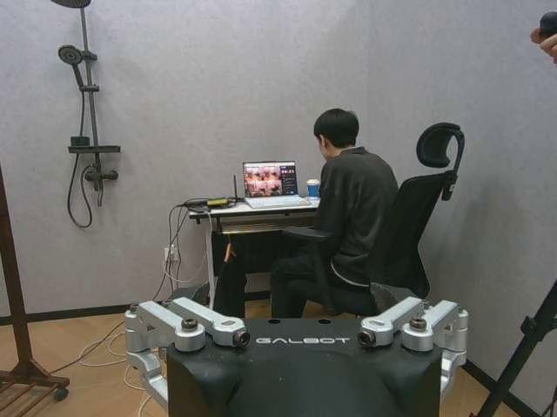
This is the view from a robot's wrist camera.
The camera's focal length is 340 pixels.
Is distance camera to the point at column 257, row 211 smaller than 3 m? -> Yep.
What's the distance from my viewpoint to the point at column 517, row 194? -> 1.29 m.
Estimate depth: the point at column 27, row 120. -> 2.05 m.
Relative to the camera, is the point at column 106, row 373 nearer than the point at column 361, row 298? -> Nope.
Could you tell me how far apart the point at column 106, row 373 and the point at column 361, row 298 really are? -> 1.34 m.
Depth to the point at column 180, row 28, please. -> 2.12 m.
